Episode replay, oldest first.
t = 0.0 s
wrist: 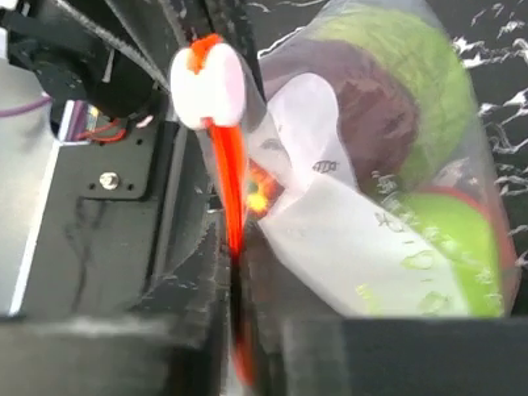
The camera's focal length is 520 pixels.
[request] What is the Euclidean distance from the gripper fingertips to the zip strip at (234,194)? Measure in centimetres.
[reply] About 4.0 centimeters.
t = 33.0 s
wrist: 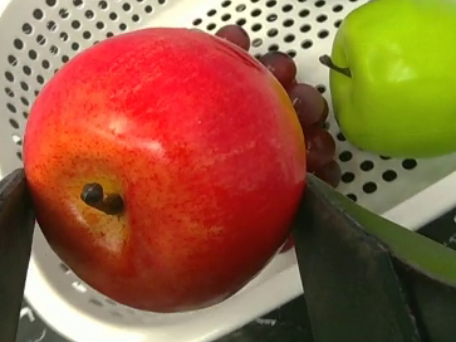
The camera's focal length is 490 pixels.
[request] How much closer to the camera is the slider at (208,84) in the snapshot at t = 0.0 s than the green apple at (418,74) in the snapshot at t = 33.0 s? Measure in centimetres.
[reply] 10.6 centimeters.
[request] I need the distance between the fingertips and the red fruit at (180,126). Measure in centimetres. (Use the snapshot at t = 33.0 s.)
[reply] About 4.5 centimeters.
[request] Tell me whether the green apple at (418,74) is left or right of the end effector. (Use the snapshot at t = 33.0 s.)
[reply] Right.
